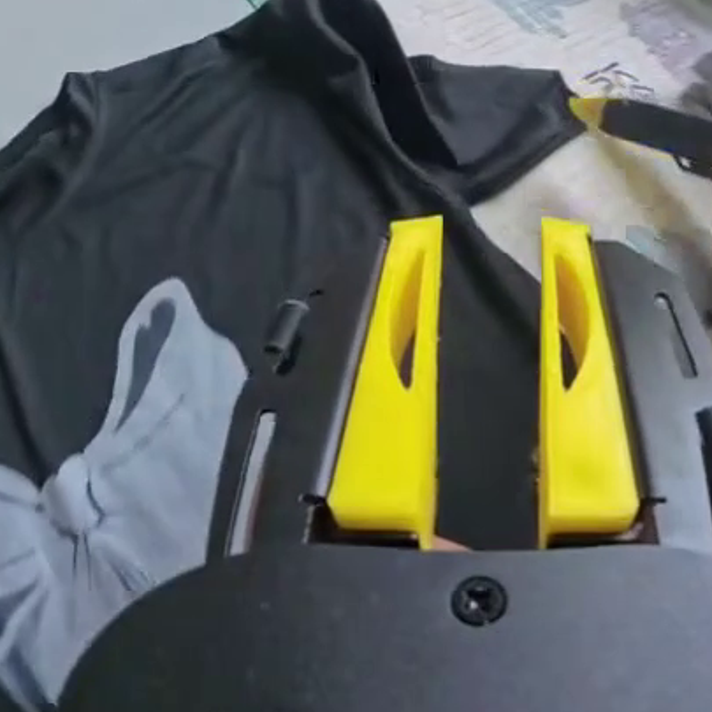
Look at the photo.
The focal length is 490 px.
Input: Seen from the camera, which is farther off, point (x=493, y=385) or point (x=176, y=74)?
Output: Point (x=176, y=74).
Input: Point (x=160, y=440) or point (x=303, y=382): which one is nearer the camera?
Output: Point (x=303, y=382).
Input: is point (x=575, y=145) further away than 0.8 meters from cam
Write 1 for yes and 0 for no.
Output: 0
Input: How far into the scene is point (x=79, y=181), counting from the camera? I need it in metres.
Output: 0.348 meters.
